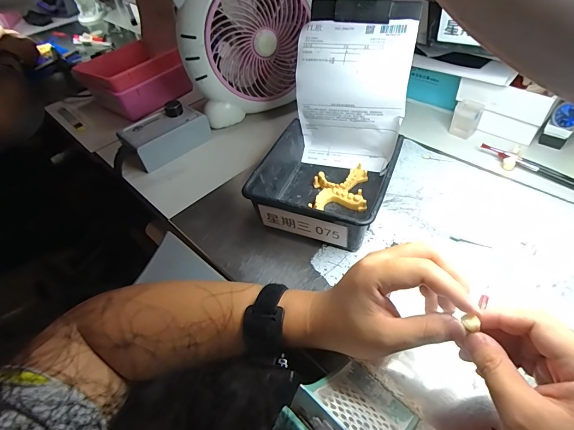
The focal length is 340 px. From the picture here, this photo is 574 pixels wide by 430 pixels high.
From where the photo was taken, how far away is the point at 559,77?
0.14 meters

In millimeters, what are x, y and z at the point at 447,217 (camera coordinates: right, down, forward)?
(209, 4, 428)

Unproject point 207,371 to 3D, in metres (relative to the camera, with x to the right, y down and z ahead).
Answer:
(-0.075, 0.149, 0.320)

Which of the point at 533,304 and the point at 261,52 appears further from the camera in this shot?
the point at 261,52

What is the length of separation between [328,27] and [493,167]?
0.31 metres

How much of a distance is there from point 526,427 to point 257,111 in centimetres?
59.6

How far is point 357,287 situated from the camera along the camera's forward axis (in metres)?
0.26

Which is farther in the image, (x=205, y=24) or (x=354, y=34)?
(x=205, y=24)

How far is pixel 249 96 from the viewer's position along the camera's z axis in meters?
0.60

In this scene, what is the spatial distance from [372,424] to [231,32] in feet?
1.87

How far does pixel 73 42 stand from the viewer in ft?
3.46

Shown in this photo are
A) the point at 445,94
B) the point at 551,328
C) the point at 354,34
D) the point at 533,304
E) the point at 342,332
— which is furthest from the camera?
the point at 445,94

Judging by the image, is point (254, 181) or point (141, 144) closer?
point (254, 181)

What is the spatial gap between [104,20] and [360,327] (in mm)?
1606

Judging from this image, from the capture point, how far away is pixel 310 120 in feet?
1.64

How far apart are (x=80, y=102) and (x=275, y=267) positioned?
60.6 cm

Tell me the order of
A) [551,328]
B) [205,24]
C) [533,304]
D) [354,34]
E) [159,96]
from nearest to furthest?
1. [551,328]
2. [533,304]
3. [354,34]
4. [205,24]
5. [159,96]

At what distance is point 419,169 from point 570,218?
0.20 m

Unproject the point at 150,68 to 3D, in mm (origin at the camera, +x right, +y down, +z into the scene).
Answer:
(-266, -287, 667)

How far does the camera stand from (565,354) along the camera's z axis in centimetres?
19.2

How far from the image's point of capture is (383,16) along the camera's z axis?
0.40 meters

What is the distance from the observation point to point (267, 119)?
0.66 meters

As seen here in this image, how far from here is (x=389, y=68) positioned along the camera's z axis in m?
0.41
